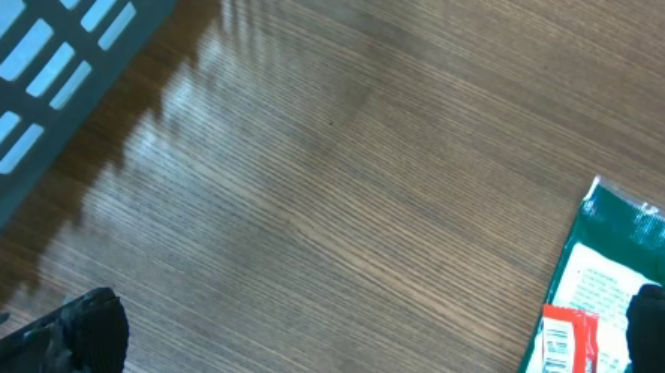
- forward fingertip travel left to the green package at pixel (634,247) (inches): 6.5
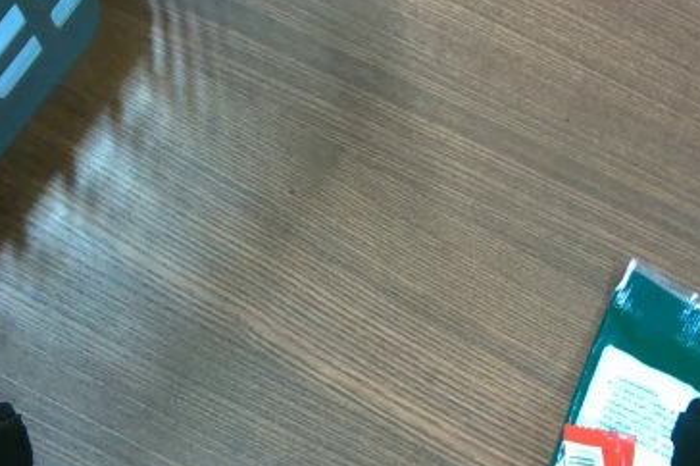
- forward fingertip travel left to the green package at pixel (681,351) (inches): 6.5
